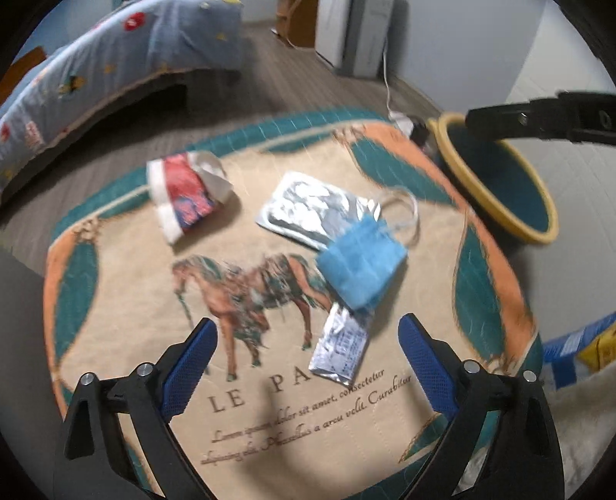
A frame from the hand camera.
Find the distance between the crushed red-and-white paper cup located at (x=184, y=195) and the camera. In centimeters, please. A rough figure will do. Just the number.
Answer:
19
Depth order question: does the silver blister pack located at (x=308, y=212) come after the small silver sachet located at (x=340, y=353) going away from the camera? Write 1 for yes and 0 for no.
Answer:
1
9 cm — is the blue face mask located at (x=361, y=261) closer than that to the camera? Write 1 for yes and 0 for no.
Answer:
0
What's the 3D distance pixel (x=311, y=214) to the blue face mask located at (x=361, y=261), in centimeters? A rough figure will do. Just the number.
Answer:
7
